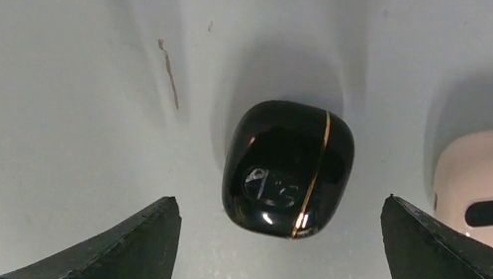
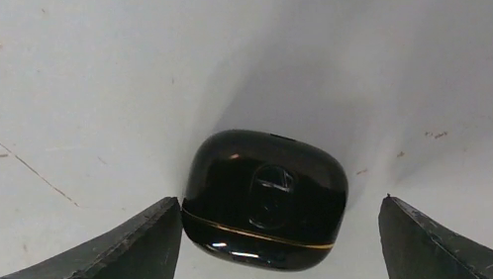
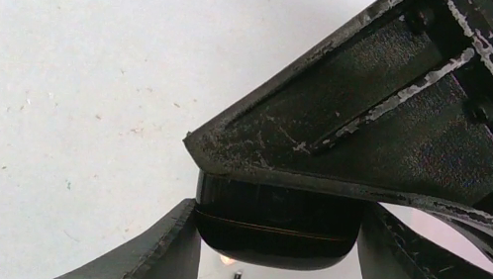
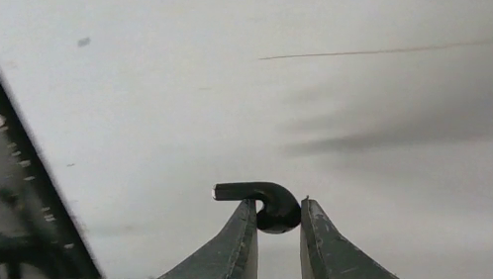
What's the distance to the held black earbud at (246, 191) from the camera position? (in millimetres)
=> 144 millimetres or so.
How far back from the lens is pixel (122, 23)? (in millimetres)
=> Close to 149 millimetres.
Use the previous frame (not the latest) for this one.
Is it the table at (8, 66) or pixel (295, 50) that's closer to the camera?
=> The table at (8, 66) sits closer.
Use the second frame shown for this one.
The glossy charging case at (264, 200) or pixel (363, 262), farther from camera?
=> Pixel (363, 262).
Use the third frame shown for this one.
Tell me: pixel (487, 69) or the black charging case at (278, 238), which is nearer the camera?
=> Pixel (487, 69), it seems.
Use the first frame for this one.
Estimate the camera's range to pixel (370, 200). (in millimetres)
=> It's roughly 178 millimetres from the lens.
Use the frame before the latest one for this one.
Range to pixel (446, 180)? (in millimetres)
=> Its depth is about 114 millimetres.
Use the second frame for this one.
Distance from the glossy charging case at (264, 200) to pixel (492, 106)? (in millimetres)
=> Somewhere around 90 millimetres.
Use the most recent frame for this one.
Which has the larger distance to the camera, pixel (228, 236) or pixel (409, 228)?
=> It would be pixel (409, 228).
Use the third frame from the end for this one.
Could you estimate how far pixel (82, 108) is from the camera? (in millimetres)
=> I'd say 151 millimetres.
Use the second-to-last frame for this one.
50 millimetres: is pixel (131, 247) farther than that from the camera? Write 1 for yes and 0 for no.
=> 1
